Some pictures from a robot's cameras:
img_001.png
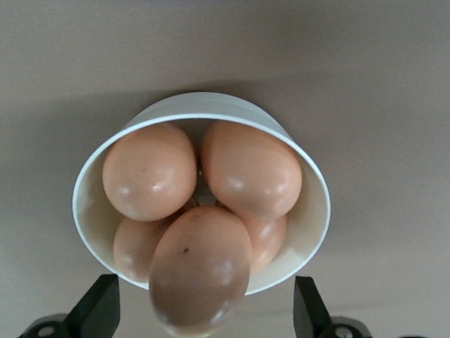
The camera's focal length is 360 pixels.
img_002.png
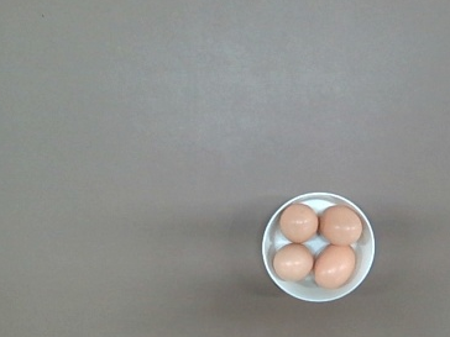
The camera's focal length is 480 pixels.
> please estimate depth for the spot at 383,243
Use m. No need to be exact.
0.54
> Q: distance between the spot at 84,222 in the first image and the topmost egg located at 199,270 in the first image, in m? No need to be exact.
0.07
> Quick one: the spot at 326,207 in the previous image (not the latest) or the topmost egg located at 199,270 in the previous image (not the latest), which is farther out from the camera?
spot at 326,207 in the previous image (not the latest)
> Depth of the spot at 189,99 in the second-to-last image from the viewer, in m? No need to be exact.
0.17
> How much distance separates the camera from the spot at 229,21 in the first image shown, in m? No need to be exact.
0.16
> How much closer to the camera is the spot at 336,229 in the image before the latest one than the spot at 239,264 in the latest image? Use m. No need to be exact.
0.31
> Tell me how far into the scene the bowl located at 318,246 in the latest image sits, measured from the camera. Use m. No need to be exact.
0.52
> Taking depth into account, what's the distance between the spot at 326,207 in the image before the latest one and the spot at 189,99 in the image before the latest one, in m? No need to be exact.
0.08
